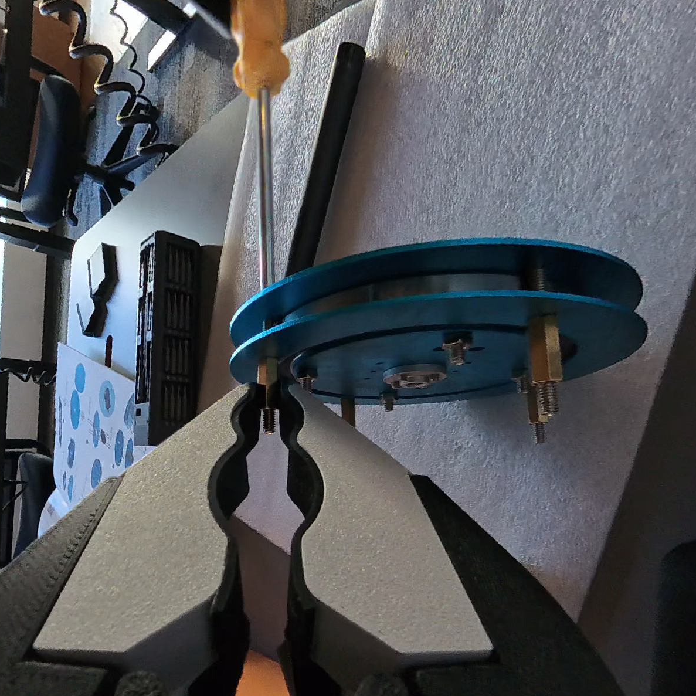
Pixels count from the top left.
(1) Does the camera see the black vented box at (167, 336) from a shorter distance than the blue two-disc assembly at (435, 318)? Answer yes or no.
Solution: no
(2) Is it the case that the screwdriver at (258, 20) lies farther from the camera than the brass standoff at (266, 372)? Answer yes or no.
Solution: yes
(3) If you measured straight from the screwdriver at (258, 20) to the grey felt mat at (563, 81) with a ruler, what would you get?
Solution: 12.1 centimeters
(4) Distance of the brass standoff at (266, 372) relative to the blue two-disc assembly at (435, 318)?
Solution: 4.8 centimeters
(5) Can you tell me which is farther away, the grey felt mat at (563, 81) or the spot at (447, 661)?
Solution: the grey felt mat at (563, 81)
